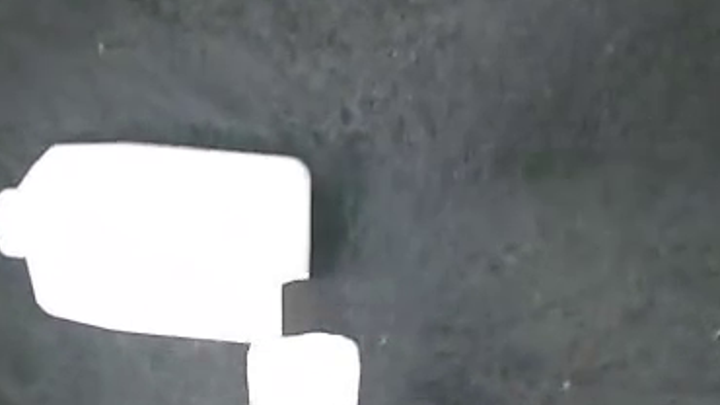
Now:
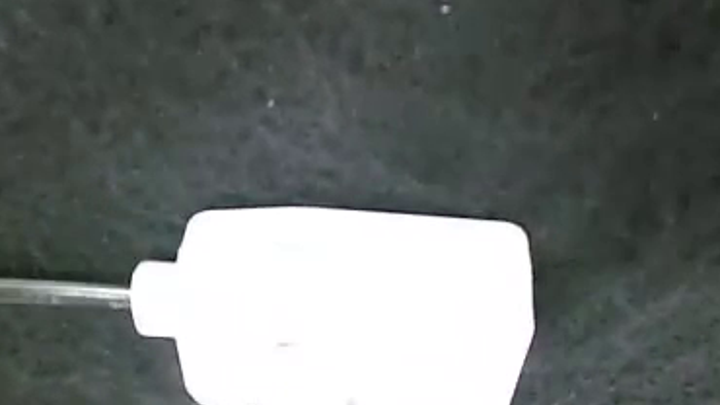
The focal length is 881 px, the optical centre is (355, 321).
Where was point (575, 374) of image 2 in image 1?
[389, 304]
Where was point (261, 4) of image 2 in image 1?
out of view
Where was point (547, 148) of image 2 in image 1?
[318, 84]
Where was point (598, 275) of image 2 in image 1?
[385, 203]
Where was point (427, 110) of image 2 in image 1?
[219, 50]
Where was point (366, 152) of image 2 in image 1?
[179, 88]
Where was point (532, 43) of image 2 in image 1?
out of view
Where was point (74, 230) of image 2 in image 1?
out of view
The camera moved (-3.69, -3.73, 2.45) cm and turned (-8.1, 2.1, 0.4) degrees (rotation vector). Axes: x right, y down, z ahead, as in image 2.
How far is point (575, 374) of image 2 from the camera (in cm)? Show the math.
In image 1: (389, 304)
Lens distortion: small
With the camera's turn undone = (389, 304) rotated by (8.1, -2.1, -0.4) degrees = (356, 178)
Shift in x = 356 - 575 = -219 px
Pixels from centre = 356 - 355 = 1 px
Depth = (focal length * move right - pixels from centre * move ahead) / shift = (881 * (-3.69) - 1 * 2.45) / (-219) = (-3250.89 - 2.45) / (-219) = -3253.34 / (-219) = 14.9 cm
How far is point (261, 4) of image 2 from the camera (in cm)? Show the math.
In image 1: out of view, so can't triangulate
Estimated depth ≈ 10.1 cm
